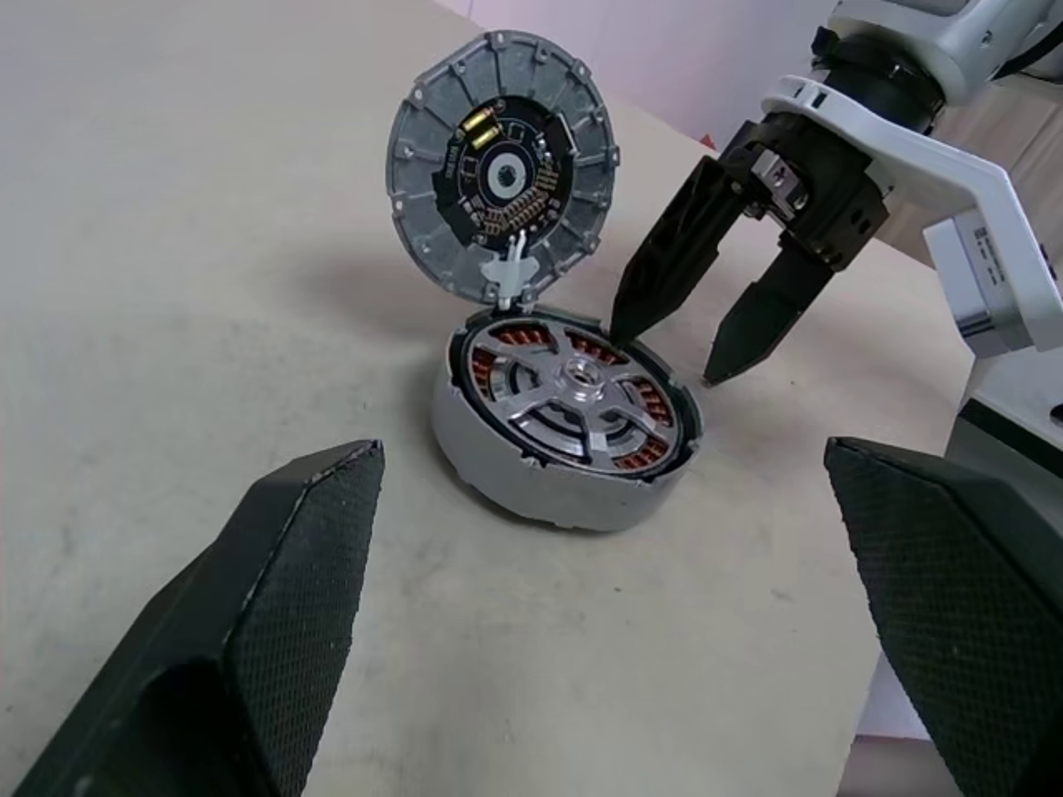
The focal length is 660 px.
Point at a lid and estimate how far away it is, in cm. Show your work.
Pixel: (504, 153)
Edge pixels: (461, 296), (540, 38)
Size in the image = sqrt((540 - 461)^2 + (296 - 38)^2) = 270 px
Actual size ≈ 8.8 cm
Distance from the camera = focal length * actual size / size in the image = 660 * 8.8 / 270 = 21.5 cm
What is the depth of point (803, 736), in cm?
18.4
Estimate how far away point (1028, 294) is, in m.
0.174
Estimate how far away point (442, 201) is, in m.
0.220
